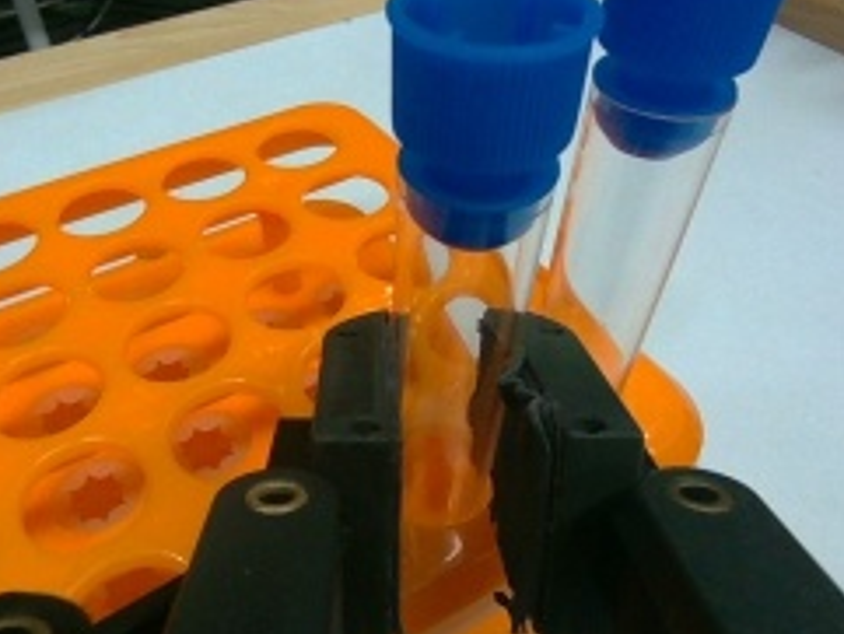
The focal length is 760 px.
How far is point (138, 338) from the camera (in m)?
0.131
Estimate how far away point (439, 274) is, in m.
0.064
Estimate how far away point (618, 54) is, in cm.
7.2
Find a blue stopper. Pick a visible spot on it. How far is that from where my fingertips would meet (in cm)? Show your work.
Where the fingertips would meet: at (441, 399), depth ≈ 11.2 cm
Blue stopper: at (499, 26), depth ≈ 5.4 cm
Ahead = object depth - fingertip depth = 5.4 - 11.2 = -5.8 cm
Right of the fingertips ≈ -0.1 cm
Down from the fingertips ≈ -3.0 cm
Total distance = sqrt(ahead^2 + right^2 + down^2) = sqrt((-5.8)^2 + (-0.1)^2 + (-3.0)^2) = 6.5 cm
